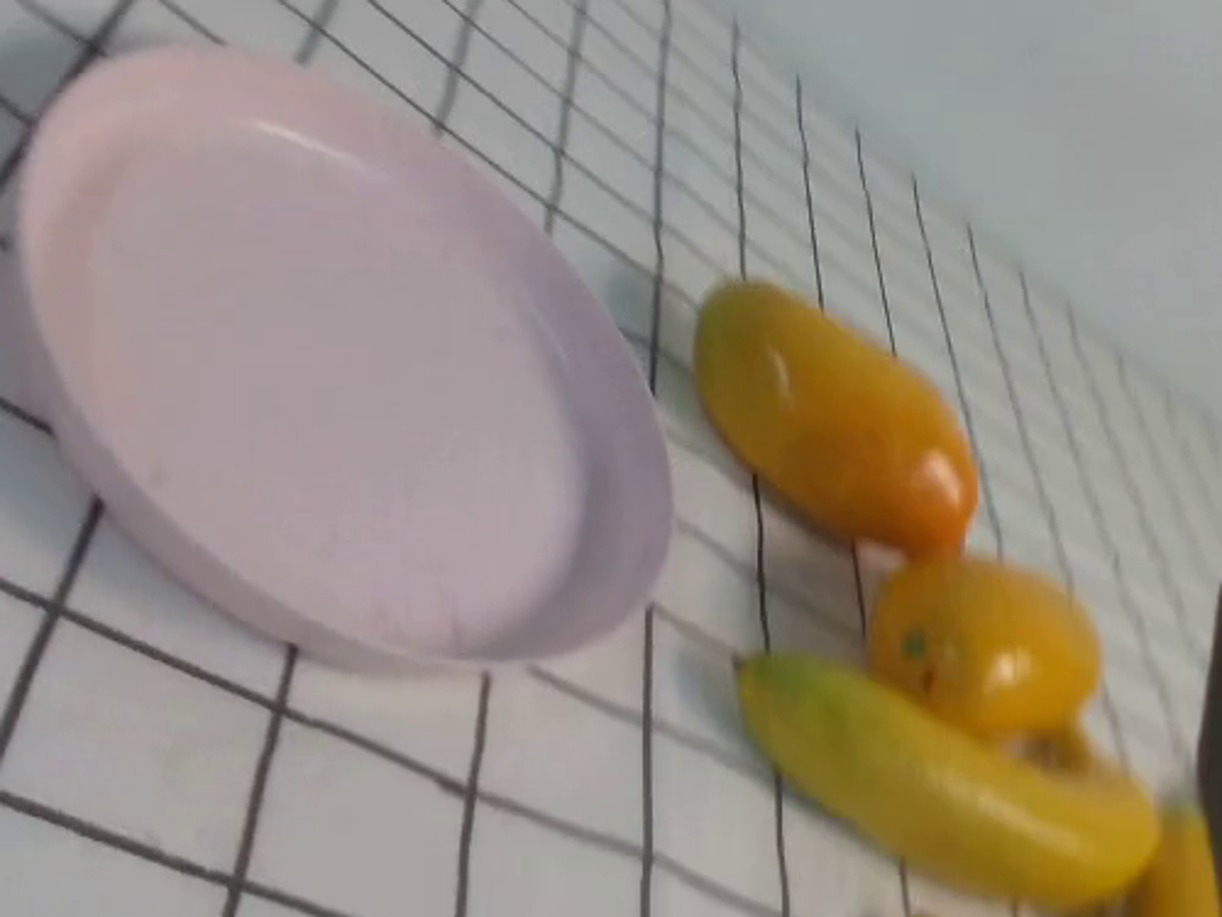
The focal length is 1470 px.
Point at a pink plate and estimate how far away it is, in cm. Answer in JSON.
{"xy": [318, 375], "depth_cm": 36.6}
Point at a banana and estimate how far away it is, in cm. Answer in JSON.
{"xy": [939, 788], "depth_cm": 39.2}
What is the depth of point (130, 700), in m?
0.28
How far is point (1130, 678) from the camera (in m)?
0.60
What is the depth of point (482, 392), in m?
0.41
